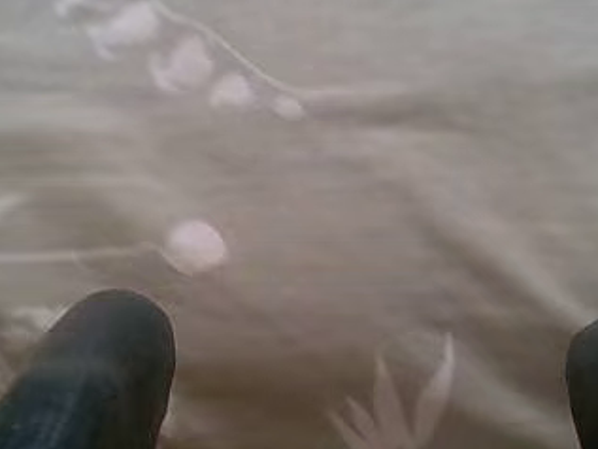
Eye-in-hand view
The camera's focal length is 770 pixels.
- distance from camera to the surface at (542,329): 10.5 inches.
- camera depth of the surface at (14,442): 2.5 inches.
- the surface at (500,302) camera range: 10.6 inches.
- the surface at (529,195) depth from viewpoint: 11.0 inches.
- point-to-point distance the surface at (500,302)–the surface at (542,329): 0.7 inches.
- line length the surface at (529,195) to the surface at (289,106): 3.7 inches.
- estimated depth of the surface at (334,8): 12.0 inches.
